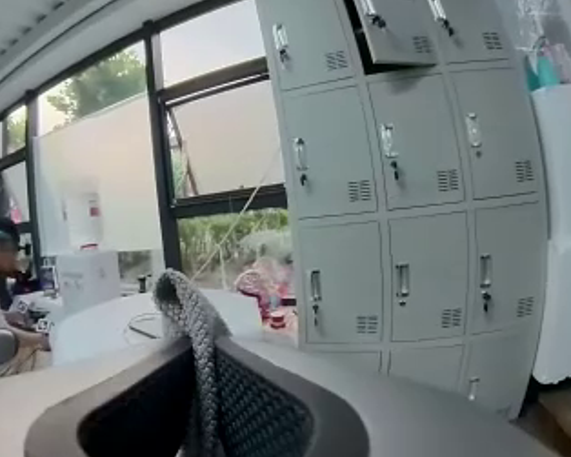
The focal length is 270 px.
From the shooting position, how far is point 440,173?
34.54 inches

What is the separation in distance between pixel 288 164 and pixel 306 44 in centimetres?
44.9

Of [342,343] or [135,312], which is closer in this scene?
[135,312]

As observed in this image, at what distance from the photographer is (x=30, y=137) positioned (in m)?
1.956

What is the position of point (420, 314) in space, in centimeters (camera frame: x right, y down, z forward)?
(46.5, 28.9, 92.7)

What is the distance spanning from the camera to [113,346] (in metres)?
0.564

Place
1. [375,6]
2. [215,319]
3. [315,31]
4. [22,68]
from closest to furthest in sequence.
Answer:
[215,319] → [375,6] → [315,31] → [22,68]

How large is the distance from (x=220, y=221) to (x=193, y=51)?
129.6 centimetres

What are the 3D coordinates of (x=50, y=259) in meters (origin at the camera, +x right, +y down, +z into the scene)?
(-2.227, 0.362, 2.032)

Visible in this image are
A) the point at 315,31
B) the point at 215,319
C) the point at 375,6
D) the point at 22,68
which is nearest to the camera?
the point at 215,319

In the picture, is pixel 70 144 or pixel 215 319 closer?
pixel 215 319

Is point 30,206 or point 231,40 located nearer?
point 231,40

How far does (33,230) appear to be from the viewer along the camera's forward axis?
2.029 m

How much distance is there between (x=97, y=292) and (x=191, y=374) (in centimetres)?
165.5

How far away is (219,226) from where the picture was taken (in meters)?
1.854

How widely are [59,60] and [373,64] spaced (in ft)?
8.823

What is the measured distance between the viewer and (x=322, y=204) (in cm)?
93.9

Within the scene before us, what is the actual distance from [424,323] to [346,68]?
35.45 inches

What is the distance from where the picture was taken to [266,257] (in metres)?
1.873

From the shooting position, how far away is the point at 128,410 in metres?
0.061

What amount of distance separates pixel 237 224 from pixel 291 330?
0.853 metres

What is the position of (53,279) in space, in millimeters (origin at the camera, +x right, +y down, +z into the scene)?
(-2099, 539, 1963)

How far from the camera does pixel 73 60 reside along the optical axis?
70.05 inches
